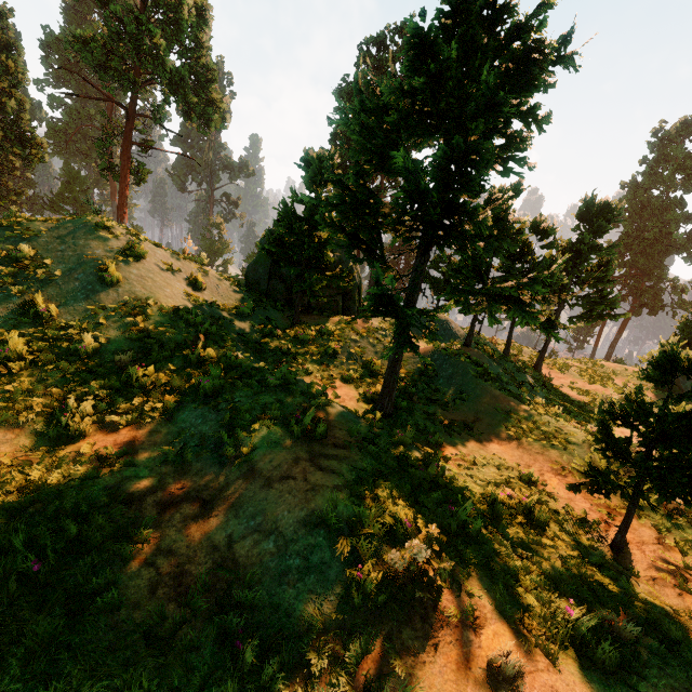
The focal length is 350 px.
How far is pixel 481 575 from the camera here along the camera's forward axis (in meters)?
4.57

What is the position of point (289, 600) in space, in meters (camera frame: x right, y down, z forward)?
(-0.64, 2.85, 3.88)

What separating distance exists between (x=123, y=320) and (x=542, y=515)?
9.90 m

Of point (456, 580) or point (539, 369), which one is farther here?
point (539, 369)

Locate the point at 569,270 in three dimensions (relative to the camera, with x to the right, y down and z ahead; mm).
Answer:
(13763, -4632, 21328)

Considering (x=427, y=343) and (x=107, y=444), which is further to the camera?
(x=427, y=343)

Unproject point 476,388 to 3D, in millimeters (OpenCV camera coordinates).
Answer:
(4292, 1407, 11398)

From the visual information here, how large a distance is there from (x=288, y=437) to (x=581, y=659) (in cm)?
462

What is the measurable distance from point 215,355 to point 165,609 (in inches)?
206

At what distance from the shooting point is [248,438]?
19.1ft

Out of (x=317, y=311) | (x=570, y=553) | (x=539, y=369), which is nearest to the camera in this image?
(x=570, y=553)

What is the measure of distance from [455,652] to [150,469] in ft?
15.8

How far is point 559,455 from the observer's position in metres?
8.63

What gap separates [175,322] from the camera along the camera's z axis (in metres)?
8.91

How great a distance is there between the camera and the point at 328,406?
7242 millimetres

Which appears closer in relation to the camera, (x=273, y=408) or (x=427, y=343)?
(x=273, y=408)

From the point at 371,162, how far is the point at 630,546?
29.7ft

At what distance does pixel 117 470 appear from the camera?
531cm

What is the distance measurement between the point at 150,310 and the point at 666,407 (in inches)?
424

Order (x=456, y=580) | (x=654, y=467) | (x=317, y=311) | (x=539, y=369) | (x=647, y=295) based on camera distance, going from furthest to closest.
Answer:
(x=647, y=295) → (x=539, y=369) → (x=317, y=311) → (x=654, y=467) → (x=456, y=580)

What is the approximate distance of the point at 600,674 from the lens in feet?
12.7

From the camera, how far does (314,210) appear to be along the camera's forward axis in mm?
11055

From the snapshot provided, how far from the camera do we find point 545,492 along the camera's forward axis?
287 inches
